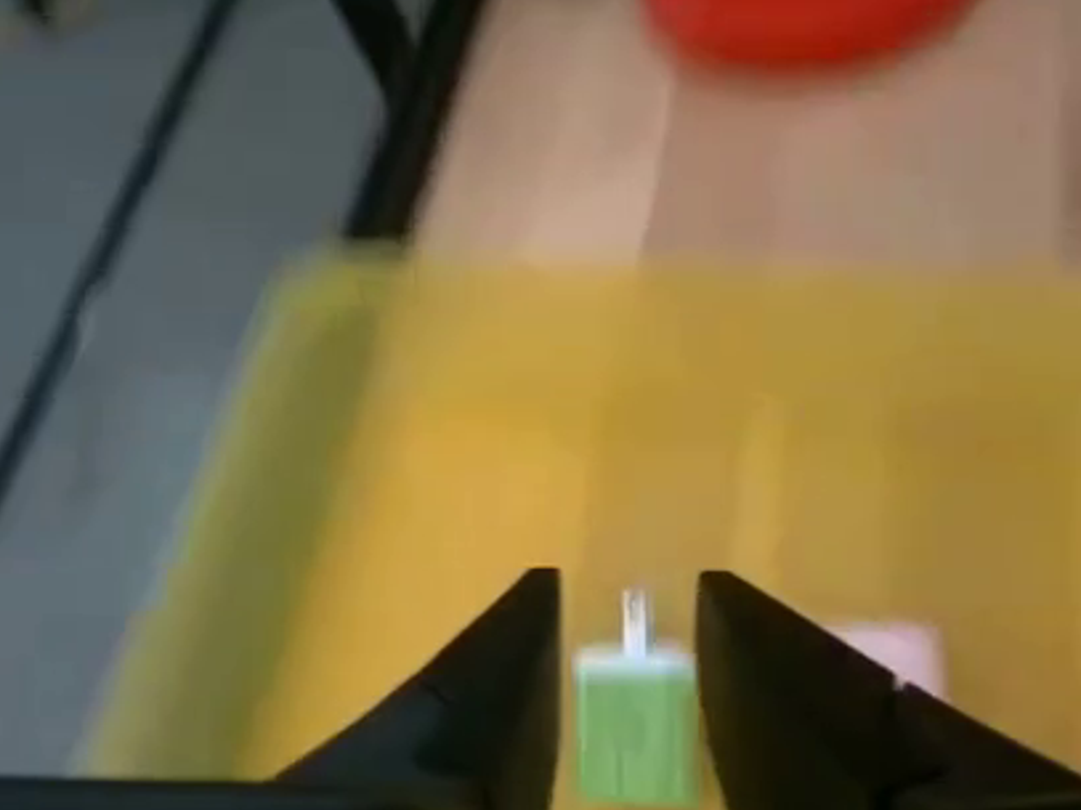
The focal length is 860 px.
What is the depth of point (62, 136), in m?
1.928
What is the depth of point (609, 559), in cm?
25.7
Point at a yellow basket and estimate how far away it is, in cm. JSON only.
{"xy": [949, 450], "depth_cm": 24.3}
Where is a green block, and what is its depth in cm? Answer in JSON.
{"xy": [636, 691], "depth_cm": 20.9}
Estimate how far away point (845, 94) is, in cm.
30.8
